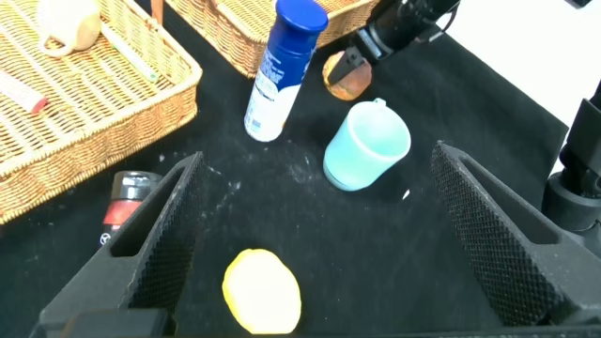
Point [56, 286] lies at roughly 253 mm from the camera.
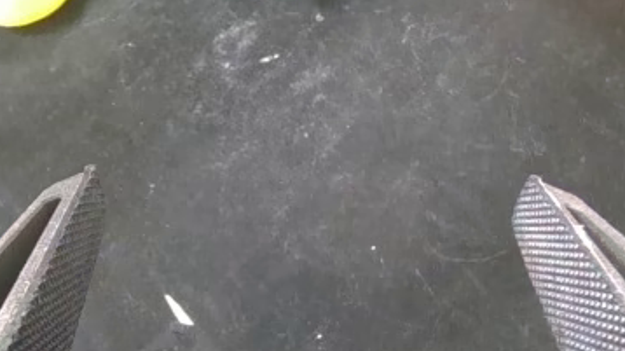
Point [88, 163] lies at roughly 331 mm from the camera.
